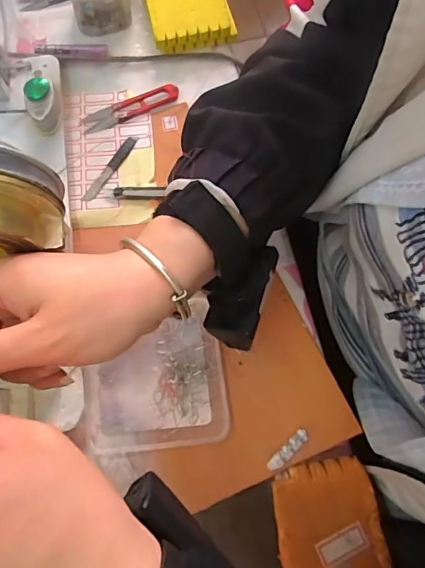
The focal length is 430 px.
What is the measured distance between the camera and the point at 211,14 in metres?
0.414

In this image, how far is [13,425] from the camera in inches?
7.67

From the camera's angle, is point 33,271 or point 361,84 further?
point 361,84

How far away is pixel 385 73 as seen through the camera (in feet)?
0.682

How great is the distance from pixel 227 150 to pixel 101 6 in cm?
26.7

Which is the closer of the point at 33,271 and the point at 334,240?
the point at 33,271

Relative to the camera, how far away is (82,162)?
15.31 inches

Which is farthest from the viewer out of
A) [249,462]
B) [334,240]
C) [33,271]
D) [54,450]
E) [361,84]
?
[334,240]

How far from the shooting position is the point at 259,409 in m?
0.356

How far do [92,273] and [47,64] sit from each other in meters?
0.295

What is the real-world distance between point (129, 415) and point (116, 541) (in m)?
0.173

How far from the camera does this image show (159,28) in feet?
1.331

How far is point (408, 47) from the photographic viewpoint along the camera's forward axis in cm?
19.2

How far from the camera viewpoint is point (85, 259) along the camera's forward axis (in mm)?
227

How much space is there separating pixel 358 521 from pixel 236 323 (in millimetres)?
164

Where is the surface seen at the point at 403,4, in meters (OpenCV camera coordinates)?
(0.082, -0.122, 0.180)

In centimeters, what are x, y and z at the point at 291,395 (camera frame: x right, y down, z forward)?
(5.7, 8.0, 35.9)

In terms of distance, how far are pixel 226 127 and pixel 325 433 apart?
236mm

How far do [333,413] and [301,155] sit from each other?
20.1cm

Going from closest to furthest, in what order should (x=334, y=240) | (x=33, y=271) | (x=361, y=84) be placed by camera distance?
(x=33, y=271)
(x=361, y=84)
(x=334, y=240)

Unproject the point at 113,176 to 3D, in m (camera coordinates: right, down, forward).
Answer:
(-0.094, -0.102, 0.389)

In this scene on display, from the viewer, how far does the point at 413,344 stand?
0.859 ft

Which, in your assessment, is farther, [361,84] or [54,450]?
[361,84]
